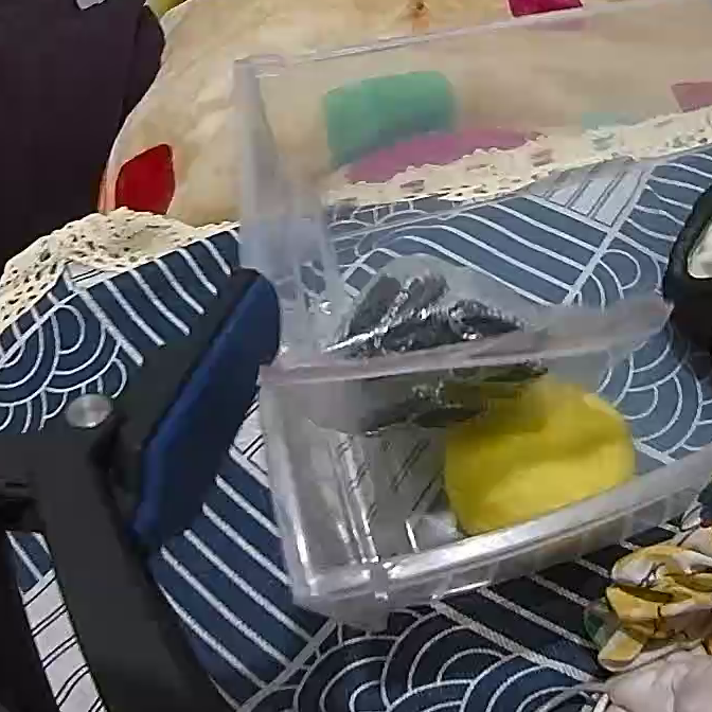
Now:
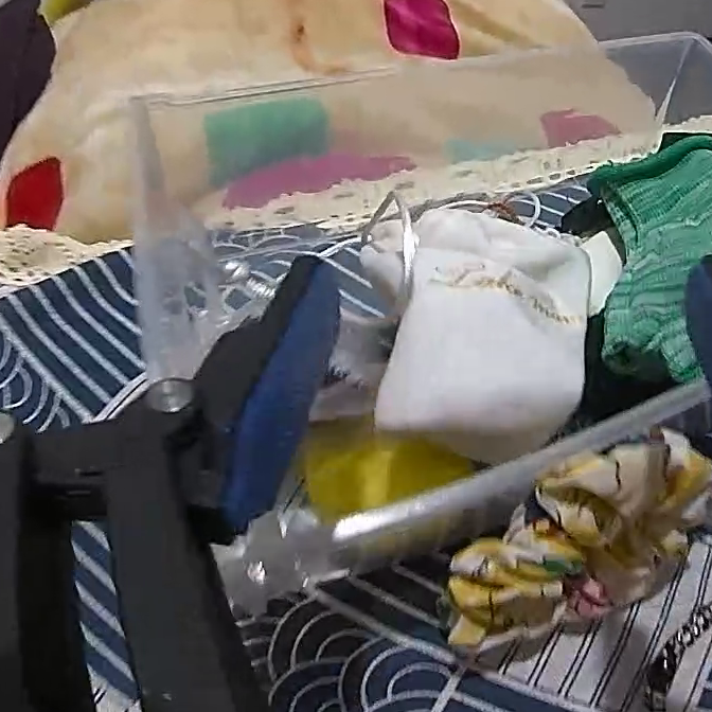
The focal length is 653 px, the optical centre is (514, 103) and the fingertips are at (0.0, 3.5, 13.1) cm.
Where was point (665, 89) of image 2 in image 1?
out of view
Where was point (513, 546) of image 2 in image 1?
[687, 550]
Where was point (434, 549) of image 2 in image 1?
[578, 557]
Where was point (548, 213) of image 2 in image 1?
[697, 176]
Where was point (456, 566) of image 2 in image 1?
[617, 575]
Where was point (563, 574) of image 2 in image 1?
out of view
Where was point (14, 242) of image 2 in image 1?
[115, 225]
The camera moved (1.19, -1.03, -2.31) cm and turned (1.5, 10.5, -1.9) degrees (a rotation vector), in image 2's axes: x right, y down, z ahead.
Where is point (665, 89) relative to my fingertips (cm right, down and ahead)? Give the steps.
Match in image 1: out of view, so can't triangulate
Estimated depth ≈ 32.3 cm
Right of the camera = (x - centre x) × depth / focal length = (665 - 514) × 32.3 / 653 = 7.5 cm
Down from the camera = (y - centre y) × depth / focal length = (89 - 103) × 32.3 / 653 = -0.7 cm
Offset = (right, down, depth) - fingertips = (7.5, -0.7, 32.3) - (0.0, 3.5, 13.1) = (7.5, -4.2, 19.2) cm
If I closed now, would that point be between the fingertips? no
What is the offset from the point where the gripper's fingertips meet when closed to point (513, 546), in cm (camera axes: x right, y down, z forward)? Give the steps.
Match in image 1: (687, 550)
Lens distortion: too large to triangulate
Estimated depth ≈ 13.0 cm
Right of the camera ≈ 0.0 cm
Down from the camera ≈ 10.6 cm
Offset = (right, down, depth) - fingertips = (0.0, 10.6, 13.0) - (0.0, 3.5, 13.1) = (0.0, 7.1, -0.1) cm
If I closed now, would that point be between the fingertips? no
